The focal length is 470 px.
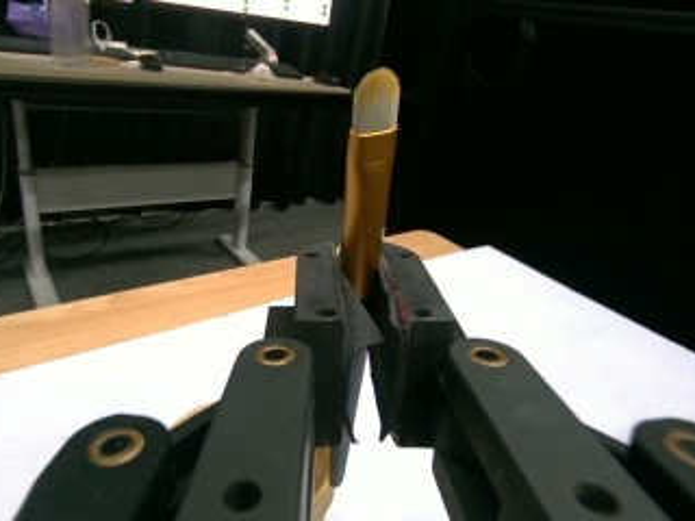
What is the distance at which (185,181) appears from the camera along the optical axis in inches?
66.34

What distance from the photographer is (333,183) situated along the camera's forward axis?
8.374ft

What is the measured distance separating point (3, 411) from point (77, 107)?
1.381 metres

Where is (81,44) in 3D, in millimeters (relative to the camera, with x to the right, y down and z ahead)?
(-579, -471, 973)

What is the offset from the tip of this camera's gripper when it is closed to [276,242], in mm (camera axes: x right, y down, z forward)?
(-327, -92, 2034)

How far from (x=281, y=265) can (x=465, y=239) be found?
1119 mm

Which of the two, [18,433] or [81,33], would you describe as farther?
[81,33]

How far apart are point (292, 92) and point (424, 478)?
1.067 m

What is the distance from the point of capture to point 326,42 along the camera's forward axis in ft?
6.833

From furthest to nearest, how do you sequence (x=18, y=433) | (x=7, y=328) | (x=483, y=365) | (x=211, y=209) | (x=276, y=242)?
(x=211, y=209) > (x=276, y=242) > (x=7, y=328) > (x=18, y=433) > (x=483, y=365)

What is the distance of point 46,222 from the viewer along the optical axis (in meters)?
1.815

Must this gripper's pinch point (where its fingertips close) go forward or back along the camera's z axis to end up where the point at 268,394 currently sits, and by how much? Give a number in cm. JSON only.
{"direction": "back", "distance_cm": 5.1}

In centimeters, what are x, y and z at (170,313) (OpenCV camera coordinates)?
(-16.3, 4.9, 42.2)

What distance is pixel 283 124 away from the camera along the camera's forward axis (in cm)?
216.6

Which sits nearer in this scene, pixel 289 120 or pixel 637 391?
pixel 637 391

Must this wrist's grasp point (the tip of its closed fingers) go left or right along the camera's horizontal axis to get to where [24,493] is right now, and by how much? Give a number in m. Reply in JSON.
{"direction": "left", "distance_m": 0.170}

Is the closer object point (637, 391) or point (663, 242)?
point (637, 391)

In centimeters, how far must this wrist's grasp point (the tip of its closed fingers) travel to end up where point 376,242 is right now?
2.0

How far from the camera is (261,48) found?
1617 mm

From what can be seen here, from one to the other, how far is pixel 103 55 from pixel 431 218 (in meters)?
1.123

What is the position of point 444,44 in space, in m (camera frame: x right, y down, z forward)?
(0.278, -0.630, 1.399)

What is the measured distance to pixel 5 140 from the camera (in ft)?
4.719

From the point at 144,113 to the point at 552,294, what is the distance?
4.637ft

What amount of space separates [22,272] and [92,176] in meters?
0.452

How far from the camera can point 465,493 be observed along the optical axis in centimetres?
7.0

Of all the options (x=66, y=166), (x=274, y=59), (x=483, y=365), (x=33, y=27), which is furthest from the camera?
(x=274, y=59)

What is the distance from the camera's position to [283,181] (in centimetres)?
233.1
